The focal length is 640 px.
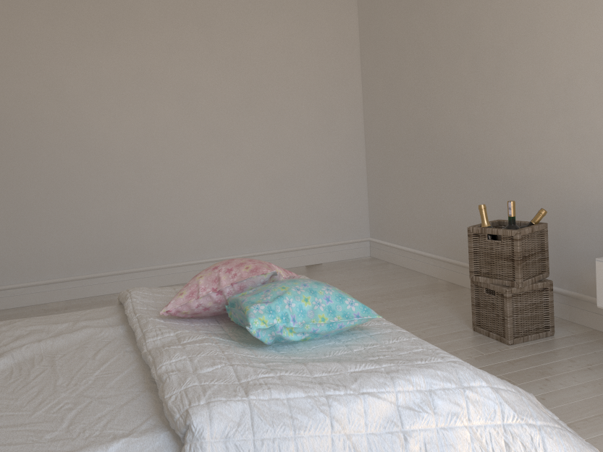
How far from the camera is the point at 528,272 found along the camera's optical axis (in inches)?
120

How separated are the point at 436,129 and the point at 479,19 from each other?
0.80 metres

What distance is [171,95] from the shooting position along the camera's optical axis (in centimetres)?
453

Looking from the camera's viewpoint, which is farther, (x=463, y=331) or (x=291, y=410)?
(x=463, y=331)

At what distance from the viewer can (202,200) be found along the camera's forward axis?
185 inches

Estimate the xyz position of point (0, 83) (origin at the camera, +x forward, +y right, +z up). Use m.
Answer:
(4.10, -1.97, 0.93)

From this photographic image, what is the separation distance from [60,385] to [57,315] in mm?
684

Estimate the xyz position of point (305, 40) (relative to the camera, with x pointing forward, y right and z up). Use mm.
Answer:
(4866, 28, 1438)

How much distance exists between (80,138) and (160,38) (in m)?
0.90

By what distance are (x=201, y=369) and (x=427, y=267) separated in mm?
3268

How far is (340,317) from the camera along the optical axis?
1.67 metres

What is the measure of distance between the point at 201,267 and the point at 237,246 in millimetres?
313

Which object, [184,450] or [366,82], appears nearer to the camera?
[184,450]

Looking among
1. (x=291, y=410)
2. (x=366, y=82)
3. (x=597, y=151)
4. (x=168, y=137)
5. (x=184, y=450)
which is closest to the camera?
(x=184, y=450)

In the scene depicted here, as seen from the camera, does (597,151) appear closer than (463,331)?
Yes

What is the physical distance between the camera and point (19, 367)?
5.57 feet

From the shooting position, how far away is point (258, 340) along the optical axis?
69.1 inches

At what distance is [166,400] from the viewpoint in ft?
4.26

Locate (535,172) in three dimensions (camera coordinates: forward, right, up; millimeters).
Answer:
(3424, 1255, 288)

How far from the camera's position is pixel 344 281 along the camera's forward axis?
4466mm

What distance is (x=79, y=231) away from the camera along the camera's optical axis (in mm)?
4404

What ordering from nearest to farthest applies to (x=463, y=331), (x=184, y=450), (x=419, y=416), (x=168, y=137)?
(x=184, y=450) < (x=419, y=416) < (x=463, y=331) < (x=168, y=137)

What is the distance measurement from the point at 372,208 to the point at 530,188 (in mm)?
1836
